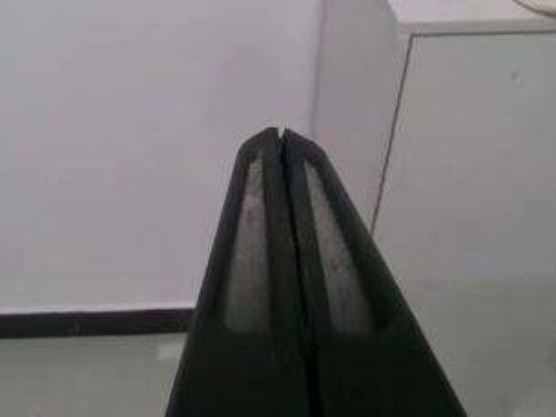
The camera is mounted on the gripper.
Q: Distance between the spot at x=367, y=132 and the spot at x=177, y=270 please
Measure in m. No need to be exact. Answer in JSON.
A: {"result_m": 0.57}
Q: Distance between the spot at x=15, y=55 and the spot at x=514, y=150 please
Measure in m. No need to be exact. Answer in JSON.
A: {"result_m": 0.57}
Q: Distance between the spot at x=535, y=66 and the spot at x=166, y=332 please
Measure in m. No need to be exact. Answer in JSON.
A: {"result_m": 0.84}
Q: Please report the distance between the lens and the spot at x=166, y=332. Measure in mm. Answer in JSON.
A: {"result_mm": 1113}
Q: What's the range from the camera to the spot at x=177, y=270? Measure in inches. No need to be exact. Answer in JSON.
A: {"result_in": 40}
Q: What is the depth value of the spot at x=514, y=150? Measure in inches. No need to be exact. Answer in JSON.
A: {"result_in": 20}
